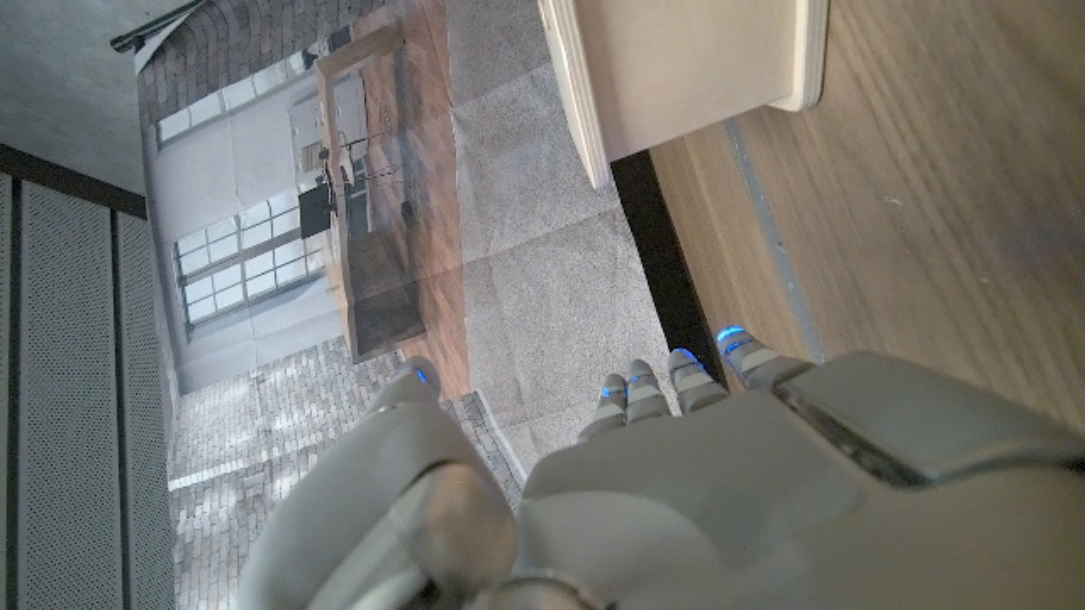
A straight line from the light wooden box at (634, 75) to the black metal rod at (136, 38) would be 1134 millimeters long.
